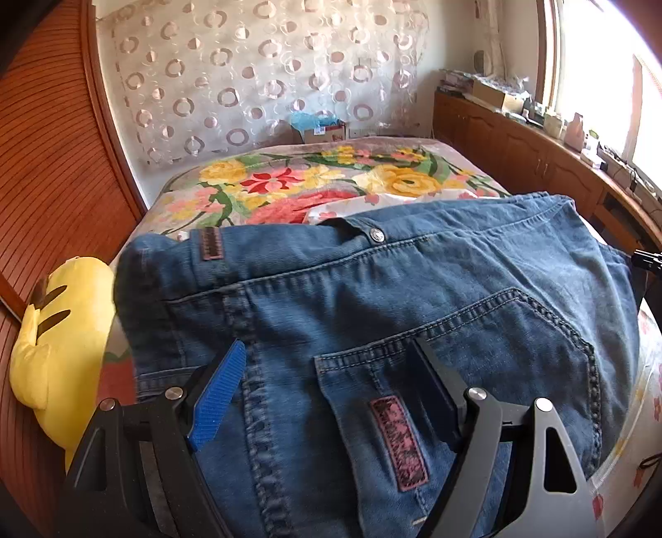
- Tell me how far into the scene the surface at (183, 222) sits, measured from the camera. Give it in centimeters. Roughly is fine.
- 68 centimeters
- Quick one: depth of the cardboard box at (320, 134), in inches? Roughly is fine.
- 57 inches
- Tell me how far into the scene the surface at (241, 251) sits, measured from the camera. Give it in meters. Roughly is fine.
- 0.13 meters
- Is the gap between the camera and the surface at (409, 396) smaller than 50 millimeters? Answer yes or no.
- No
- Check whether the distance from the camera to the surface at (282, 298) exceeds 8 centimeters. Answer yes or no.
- Yes
